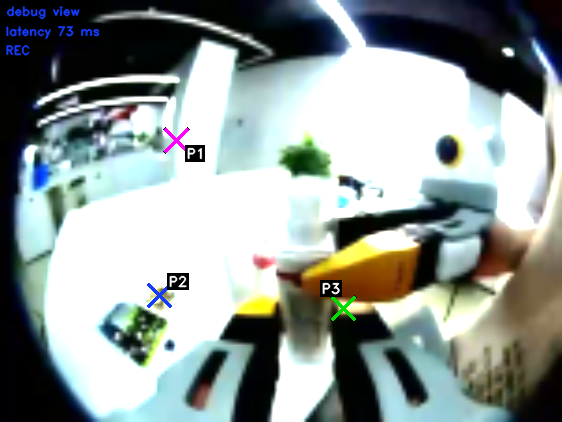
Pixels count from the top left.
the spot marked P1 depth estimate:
2.054 meters
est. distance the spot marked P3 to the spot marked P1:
2.851 meters
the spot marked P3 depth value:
0.084 meters
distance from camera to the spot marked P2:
0.290 meters
